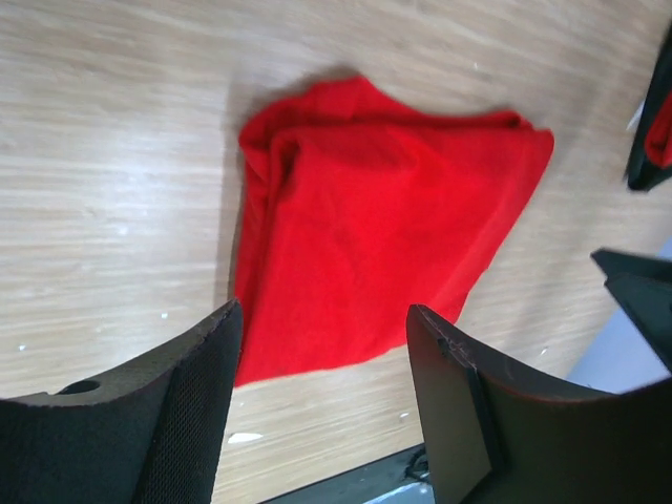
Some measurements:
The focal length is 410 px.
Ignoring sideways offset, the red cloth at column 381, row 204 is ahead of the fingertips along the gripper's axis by twelve centimetres.
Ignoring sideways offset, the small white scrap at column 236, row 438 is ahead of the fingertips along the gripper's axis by four centimetres.
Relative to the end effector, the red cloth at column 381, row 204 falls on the right.
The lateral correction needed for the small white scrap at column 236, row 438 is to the left.
